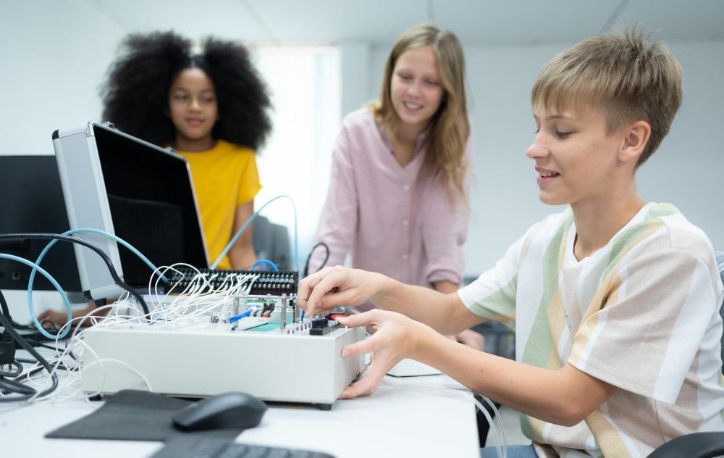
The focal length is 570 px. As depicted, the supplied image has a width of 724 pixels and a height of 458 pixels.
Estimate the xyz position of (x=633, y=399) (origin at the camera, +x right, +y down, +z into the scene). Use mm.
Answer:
(384, 241, 800)

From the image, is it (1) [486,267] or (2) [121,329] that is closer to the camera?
(2) [121,329]

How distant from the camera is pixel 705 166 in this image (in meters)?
3.91

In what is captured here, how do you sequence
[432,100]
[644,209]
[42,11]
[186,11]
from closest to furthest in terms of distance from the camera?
[644,209]
[432,100]
[42,11]
[186,11]

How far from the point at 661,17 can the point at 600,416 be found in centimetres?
352

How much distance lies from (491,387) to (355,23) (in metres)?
3.46

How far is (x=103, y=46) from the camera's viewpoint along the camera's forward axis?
3723 millimetres

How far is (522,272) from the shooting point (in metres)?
1.06

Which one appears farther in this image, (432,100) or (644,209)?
(432,100)

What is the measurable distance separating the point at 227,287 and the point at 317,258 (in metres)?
0.71

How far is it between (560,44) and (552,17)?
52cm

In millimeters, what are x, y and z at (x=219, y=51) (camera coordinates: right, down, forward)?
(-495, -612, 1960)

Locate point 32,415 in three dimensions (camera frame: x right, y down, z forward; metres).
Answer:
(-0.35, 0.20, 0.60)

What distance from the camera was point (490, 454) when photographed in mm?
950

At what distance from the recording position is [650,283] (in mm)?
739

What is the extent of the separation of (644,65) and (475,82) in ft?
11.1

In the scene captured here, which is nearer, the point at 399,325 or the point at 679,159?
the point at 399,325

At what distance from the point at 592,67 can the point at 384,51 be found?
3482 mm

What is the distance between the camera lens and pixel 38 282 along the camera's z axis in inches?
46.7

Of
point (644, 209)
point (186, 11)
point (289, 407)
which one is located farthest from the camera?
point (186, 11)

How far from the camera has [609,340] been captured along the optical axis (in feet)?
2.42

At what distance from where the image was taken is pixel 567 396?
738 millimetres

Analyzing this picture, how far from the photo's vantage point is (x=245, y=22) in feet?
12.5
